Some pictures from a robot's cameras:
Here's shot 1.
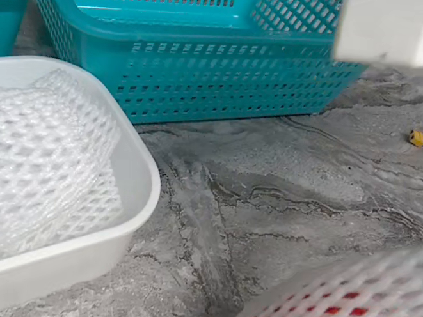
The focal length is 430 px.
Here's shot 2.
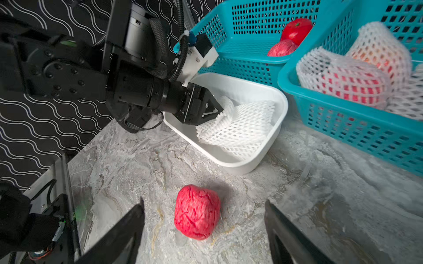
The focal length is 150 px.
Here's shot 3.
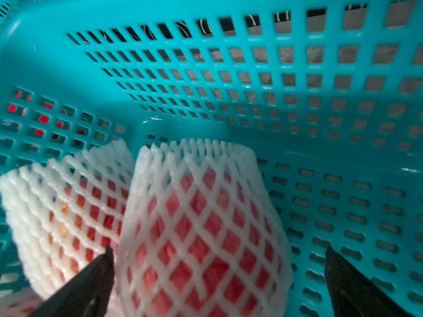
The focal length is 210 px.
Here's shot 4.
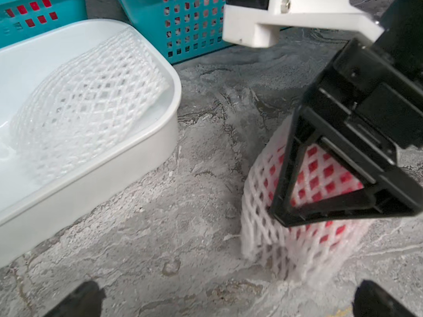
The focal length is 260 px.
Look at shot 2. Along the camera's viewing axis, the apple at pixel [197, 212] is 19.8 centimeters out.
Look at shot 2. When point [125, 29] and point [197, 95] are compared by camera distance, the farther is point [197, 95].
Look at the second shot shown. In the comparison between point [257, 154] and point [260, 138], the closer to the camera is point [257, 154].
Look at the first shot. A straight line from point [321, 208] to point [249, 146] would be 8.7 centimeters long.
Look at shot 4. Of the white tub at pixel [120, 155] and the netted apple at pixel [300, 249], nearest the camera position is the netted apple.
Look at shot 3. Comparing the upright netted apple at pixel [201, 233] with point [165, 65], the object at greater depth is point [165, 65].
